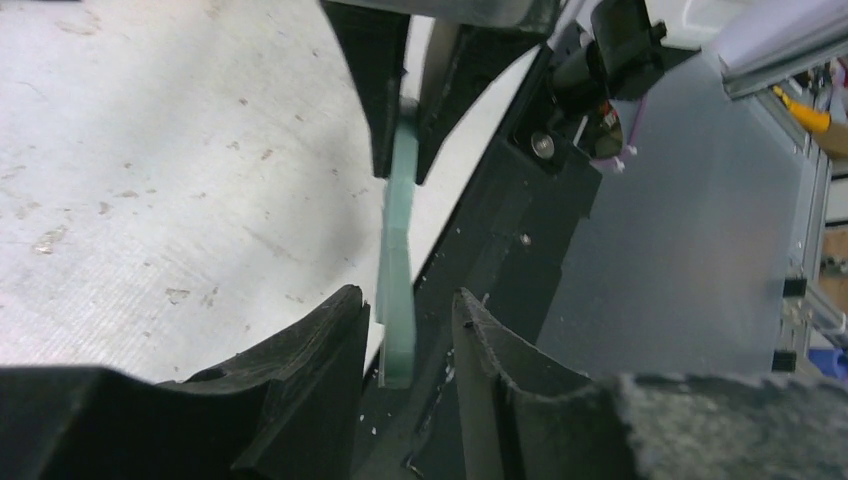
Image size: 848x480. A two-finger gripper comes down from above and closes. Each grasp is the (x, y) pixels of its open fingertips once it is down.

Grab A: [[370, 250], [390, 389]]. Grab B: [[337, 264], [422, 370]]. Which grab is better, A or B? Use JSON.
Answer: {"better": "B", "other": "slips"}

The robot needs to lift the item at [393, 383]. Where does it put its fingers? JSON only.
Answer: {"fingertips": [[347, 293], [419, 309]]}

